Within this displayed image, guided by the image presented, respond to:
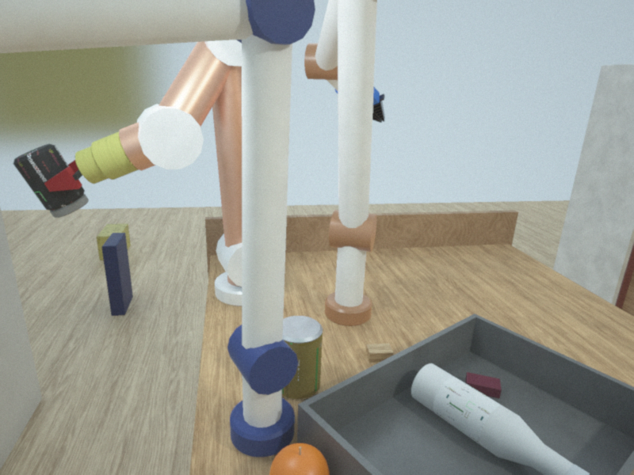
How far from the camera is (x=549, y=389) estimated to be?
27.41 inches

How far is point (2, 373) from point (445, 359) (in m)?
1.670

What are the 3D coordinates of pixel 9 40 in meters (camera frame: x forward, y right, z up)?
(0.319, -0.227, 0.145)

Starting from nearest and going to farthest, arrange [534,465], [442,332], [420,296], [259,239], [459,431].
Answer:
[259,239], [534,465], [459,431], [442,332], [420,296]

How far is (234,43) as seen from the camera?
0.767 m

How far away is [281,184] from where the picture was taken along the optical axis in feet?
1.543

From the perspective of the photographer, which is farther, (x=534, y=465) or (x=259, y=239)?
(x=534, y=465)

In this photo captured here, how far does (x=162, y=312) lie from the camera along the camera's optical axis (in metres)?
2.690

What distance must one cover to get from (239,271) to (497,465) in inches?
22.69

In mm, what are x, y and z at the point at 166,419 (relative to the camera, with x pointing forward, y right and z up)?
(1844, -640, -778)

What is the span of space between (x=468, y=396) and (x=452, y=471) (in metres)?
0.099

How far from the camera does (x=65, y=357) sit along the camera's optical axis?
222.7 cm

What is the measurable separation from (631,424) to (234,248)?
72.4 cm

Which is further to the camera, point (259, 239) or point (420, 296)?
point (420, 296)

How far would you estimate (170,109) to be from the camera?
707mm

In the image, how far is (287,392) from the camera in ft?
2.170

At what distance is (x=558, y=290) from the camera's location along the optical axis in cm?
107.2

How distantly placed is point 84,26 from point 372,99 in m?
0.460

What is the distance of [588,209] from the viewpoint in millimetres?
1978

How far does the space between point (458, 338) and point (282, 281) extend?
1.306 feet

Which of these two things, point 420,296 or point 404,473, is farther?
point 420,296

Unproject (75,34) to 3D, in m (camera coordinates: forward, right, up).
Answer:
(0.338, -0.188, 0.158)

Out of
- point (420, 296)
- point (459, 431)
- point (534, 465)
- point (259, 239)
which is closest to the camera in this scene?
point (259, 239)
